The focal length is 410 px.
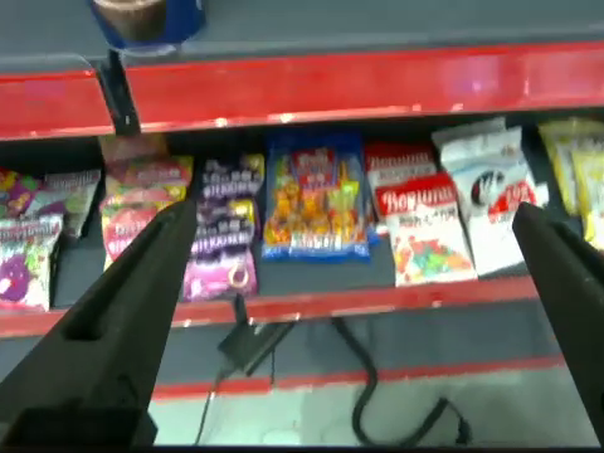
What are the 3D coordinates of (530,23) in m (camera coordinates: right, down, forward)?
(0.146, -0.130, 0.255)

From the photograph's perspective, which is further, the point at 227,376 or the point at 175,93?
the point at 227,376

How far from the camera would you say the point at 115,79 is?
0.272 meters

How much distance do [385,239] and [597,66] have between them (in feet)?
1.337

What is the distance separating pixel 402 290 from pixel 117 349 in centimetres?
56.7

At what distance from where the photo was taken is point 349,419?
0.930 metres

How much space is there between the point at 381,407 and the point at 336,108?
0.849 metres

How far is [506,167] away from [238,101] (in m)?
0.529

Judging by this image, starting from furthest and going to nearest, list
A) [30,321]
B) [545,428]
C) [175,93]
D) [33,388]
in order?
[545,428]
[30,321]
[175,93]
[33,388]

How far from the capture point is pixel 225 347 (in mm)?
946

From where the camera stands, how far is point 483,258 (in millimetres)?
611

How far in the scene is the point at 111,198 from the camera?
0.698 metres

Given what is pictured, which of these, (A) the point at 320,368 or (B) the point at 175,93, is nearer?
(B) the point at 175,93

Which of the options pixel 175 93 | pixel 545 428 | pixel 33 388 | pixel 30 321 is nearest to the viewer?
pixel 33 388

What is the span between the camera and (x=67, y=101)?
27.4 centimetres

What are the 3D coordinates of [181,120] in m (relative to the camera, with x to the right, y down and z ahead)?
(-0.078, -0.069, 0.276)

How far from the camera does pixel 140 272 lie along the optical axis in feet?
0.326

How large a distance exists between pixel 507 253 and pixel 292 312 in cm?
34.4

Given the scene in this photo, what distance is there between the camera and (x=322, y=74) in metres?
0.260

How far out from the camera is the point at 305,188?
662 millimetres

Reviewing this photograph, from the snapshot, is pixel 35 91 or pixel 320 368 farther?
pixel 320 368

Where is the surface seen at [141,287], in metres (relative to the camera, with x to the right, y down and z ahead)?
(-0.036, 0.014, 0.095)

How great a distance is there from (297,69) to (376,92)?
0.174 feet
